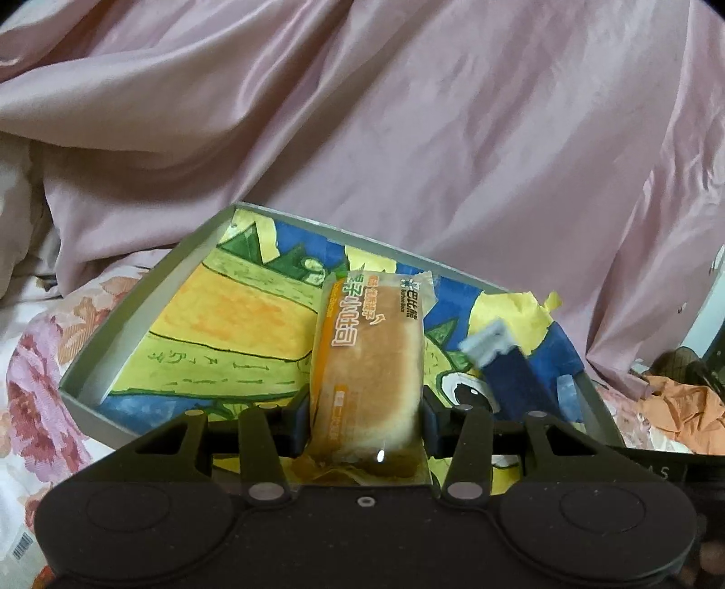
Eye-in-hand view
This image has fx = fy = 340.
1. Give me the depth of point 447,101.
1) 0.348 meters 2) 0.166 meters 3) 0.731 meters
1
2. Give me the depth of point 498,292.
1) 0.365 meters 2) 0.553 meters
1
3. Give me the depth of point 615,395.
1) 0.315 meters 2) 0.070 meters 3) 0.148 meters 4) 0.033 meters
1
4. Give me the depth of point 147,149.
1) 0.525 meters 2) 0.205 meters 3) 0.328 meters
2
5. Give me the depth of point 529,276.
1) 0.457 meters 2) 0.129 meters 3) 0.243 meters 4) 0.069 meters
1
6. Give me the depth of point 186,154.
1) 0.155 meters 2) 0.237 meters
2
